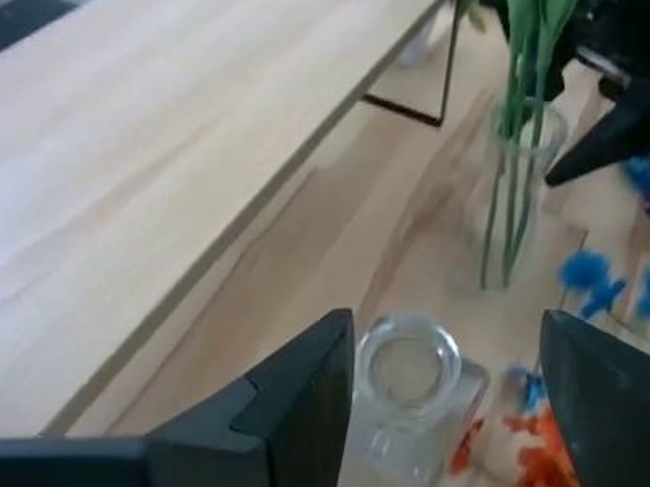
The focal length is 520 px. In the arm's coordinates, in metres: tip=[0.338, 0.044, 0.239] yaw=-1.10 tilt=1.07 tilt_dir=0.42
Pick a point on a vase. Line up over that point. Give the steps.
Vase: at (502, 206)
Where the gripper would land: (410, 467)
Error right in the picture ≈ 0.067 m
Error up in the picture ≈ 0.182 m
Picture right, in the arm's axes = (cos(yaw), sin(yaw)) = (cos(-1.10), sin(-1.10)) = (0.454, -0.891)
Picture up, in the arm's axes = (-sin(yaw), cos(yaw)) = (0.891, 0.454)
Move = error right × picture right + error up × picture up = 0.067 × (0.454, -0.891) + 0.182 × (0.891, 0.454) = (0.193, 0.023) m
Target = tip + move = (0.338, 0.044) + (0.193, 0.023) = (0.531, 0.067) m
Distance to move = √(0.193² + 0.023²) = 0.194 m
Lined up to begin with (within 0.02 m)? 0.194 ≥ 0.02, so no
